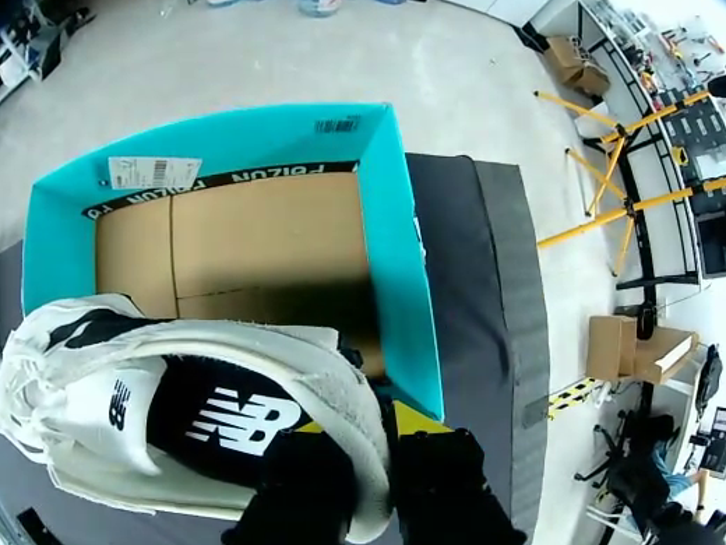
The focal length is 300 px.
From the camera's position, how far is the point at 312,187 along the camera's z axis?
36.5 cm

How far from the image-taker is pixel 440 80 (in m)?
1.39

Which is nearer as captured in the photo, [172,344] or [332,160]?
[172,344]

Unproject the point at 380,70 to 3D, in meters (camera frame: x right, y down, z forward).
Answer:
(0.080, -1.098, 1.317)

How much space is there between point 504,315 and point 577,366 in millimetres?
1525

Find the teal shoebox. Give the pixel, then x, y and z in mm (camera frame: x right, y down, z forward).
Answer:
(404, 245), at (35, -23, 249)

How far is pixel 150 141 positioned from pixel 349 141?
20.6cm

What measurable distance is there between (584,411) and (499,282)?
1.78 m

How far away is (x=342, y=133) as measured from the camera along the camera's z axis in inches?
10.75

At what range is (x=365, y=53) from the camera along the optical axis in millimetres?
1316

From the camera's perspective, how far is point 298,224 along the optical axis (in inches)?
14.04

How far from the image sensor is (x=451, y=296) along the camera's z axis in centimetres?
39.4

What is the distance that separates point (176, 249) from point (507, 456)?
0.60 m

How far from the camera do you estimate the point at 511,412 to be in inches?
15.65

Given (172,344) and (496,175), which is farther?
(496,175)

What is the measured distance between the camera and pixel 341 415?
7.3 cm

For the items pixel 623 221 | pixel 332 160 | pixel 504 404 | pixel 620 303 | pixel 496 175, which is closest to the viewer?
pixel 332 160

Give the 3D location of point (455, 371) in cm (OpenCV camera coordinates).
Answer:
(13.1, 13.8, 38.3)
